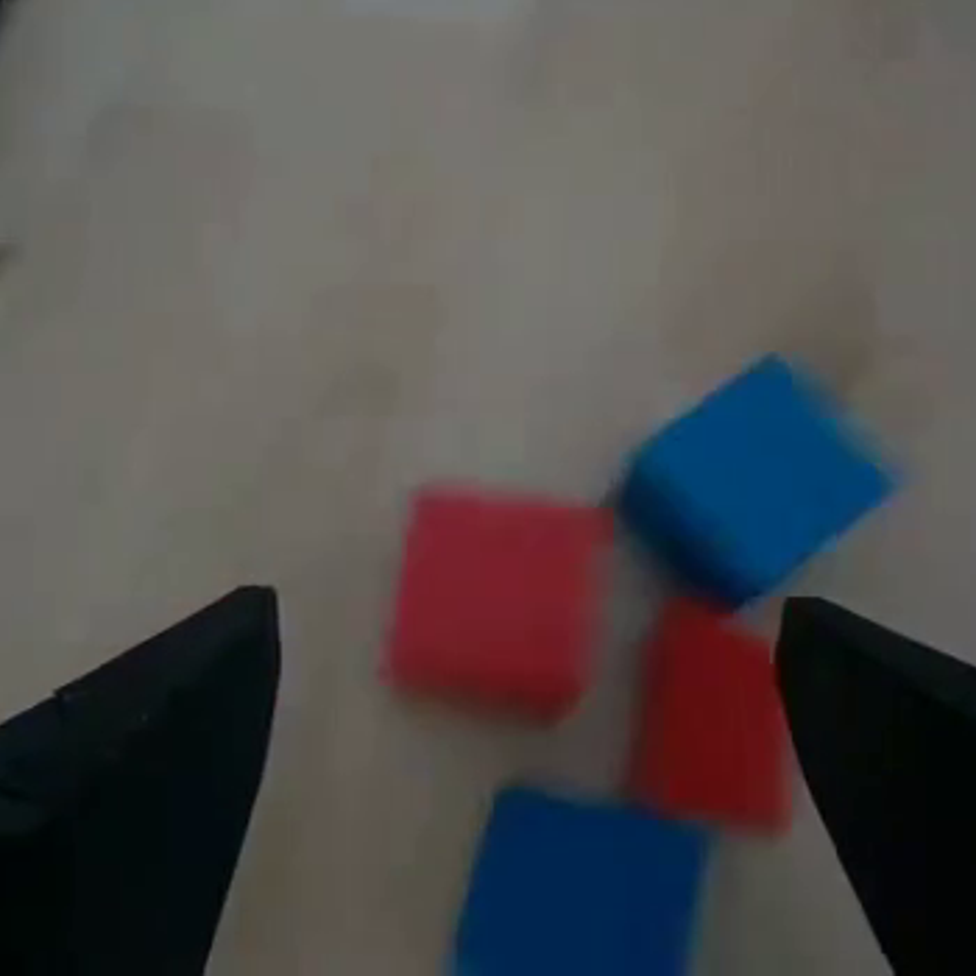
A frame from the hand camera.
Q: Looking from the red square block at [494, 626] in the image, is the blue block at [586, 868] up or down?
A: Down.
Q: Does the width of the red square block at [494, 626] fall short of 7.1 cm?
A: Yes.
